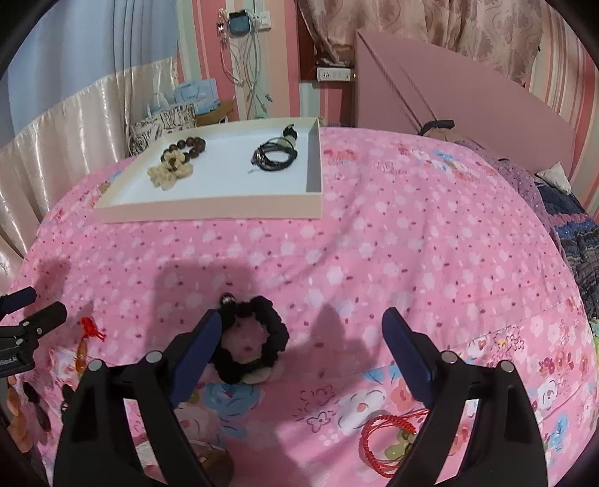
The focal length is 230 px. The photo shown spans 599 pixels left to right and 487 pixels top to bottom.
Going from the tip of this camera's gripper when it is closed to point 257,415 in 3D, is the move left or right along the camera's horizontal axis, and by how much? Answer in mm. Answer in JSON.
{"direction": "left", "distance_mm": 29}

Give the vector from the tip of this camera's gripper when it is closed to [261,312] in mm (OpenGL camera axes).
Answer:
(-30, -14, -39)

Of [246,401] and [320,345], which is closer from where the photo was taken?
[246,401]

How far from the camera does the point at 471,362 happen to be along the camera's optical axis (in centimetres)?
13.1

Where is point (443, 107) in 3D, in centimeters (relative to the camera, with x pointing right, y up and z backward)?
(64.9, 62.6, -75.3)

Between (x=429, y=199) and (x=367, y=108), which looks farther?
(x=367, y=108)

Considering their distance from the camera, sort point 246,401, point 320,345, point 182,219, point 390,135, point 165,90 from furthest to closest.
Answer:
1. point 165,90
2. point 390,135
3. point 182,219
4. point 320,345
5. point 246,401

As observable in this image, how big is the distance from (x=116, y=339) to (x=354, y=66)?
110.8cm

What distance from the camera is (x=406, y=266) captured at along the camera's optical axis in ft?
0.646

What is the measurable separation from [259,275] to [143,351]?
0.127m

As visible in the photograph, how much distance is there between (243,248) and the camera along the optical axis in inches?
8.71

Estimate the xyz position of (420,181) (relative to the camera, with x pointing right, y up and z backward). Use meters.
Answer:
(0.164, 0.088, -0.277)

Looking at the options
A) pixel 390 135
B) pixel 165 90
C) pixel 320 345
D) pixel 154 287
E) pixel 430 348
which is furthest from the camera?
pixel 165 90

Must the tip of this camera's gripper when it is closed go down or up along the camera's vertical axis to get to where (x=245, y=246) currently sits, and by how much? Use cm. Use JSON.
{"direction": "up", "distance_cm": 3.6}

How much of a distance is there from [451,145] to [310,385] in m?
0.522

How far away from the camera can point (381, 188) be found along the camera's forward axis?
0.268m

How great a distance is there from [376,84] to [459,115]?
0.450m

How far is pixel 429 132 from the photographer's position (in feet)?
2.632

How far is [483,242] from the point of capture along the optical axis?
208 millimetres

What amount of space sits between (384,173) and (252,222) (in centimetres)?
18.6

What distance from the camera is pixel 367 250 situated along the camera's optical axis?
21.2 cm

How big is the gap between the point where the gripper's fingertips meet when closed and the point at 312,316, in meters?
0.048

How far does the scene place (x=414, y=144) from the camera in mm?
361

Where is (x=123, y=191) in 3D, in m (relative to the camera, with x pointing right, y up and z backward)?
(-0.300, 0.092, -0.299)

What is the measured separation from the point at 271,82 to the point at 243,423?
1101mm

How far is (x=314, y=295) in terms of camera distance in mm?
185

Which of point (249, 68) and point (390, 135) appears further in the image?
point (249, 68)
